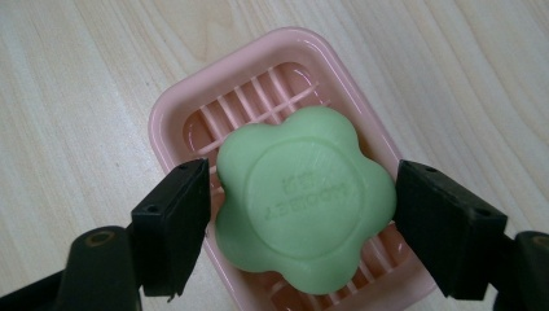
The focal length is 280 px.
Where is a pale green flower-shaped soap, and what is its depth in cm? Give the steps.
Pixel: (311, 196)
Edge pixels: (246, 270), (348, 121)
Span in pixels = √((348 - 246)² + (270 - 121)²) = 181 px
Actual span ≈ 6.1 cm
Distance = focal length · actual span / span in pixels = 280 · 6.1 / 181 = 9.4 cm
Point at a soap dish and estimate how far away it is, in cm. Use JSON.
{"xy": [285, 74], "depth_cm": 12.4}
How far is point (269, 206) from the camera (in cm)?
9.1
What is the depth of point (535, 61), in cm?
14.7
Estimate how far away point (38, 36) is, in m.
0.155
